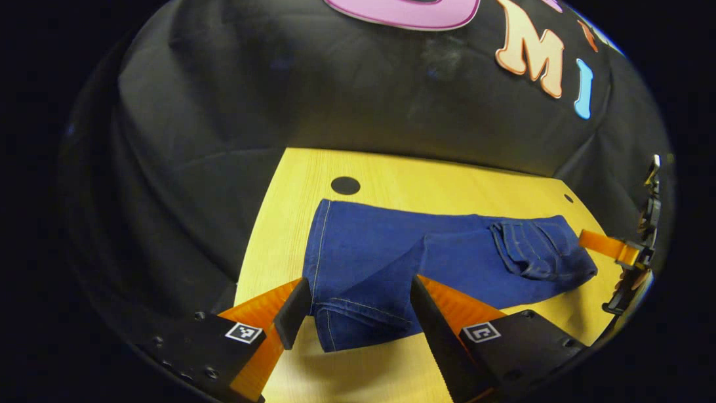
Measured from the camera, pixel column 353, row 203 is 0.340 m away.
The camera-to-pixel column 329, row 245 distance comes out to 0.272 m.
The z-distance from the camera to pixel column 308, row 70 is 0.300 m.
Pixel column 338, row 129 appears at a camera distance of 0.415 m.
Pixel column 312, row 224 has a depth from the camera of 0.297 m.
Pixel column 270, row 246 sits 0.259 m from the camera.
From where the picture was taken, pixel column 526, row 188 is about 0.490 m away.
